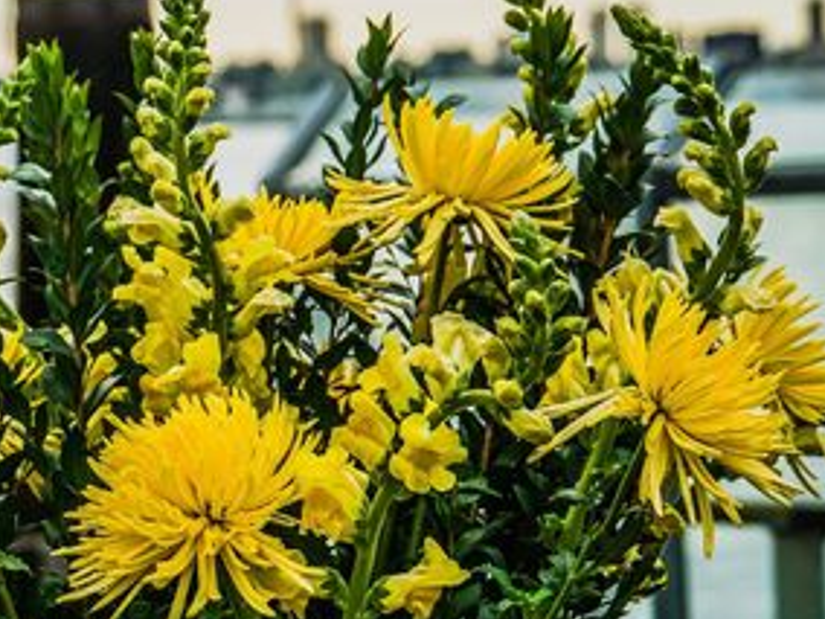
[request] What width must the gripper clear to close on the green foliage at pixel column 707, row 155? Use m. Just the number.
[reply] 0.05
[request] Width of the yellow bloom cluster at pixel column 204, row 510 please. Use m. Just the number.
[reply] 0.13
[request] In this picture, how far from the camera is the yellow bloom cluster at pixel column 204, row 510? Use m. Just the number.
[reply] 1.79
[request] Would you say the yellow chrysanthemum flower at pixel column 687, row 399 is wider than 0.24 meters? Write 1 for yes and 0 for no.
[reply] 0
